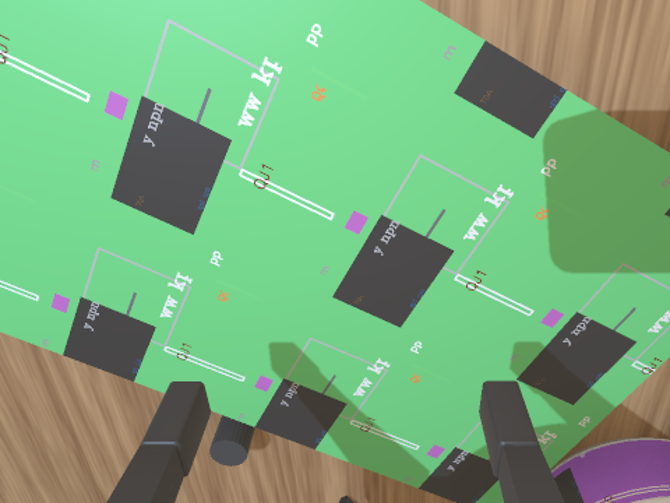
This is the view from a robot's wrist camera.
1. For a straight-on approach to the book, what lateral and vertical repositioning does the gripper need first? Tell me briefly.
0.2 inches to the left and 1.2 inches up, then it's aligned.
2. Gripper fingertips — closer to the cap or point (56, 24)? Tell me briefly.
The cap is nearest.
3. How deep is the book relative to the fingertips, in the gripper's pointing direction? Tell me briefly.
About 1.7 inches along the axis.
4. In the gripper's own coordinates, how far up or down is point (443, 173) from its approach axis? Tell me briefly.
Around 1.8 inches up, I think.
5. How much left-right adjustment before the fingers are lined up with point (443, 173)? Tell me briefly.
Probably 1.1 inches to the right.
